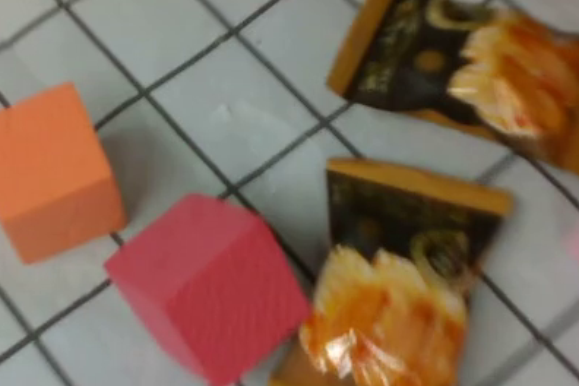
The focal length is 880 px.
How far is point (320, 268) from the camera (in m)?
0.266
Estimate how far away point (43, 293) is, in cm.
26.7
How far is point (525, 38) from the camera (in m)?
0.271
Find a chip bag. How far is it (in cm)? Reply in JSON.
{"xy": [483, 70], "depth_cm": 26.6}
